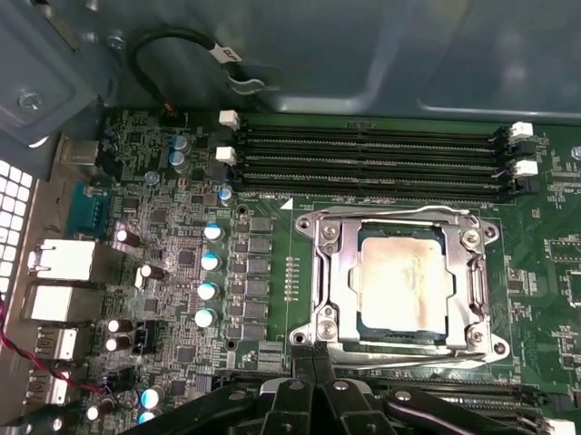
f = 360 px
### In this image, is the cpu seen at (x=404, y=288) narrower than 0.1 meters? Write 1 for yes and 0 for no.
1

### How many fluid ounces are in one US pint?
There are 16 US fluid ounces in one US pint.

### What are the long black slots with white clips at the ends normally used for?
Holding memory modules

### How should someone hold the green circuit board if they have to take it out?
By its edges, while grounded against static

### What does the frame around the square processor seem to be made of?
It seems to be made of shiny metal.

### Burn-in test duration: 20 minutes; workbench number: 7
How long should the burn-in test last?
The burn-in test should last 20 minutes.

